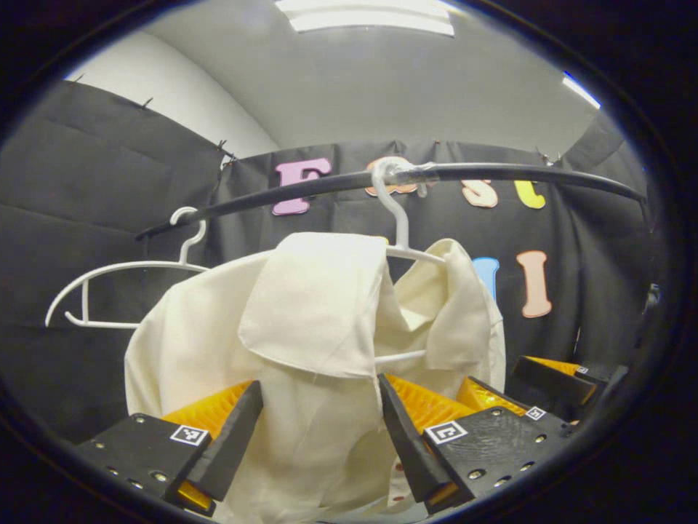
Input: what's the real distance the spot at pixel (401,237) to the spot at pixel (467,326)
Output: Approx. 0.124 m
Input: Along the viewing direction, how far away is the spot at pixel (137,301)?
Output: Approx. 0.593 m
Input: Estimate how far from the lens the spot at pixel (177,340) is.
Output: Approx. 0.107 m
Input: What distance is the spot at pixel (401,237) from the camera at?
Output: Approx. 0.228 m
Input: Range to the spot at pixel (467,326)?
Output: Approx. 0.207 m
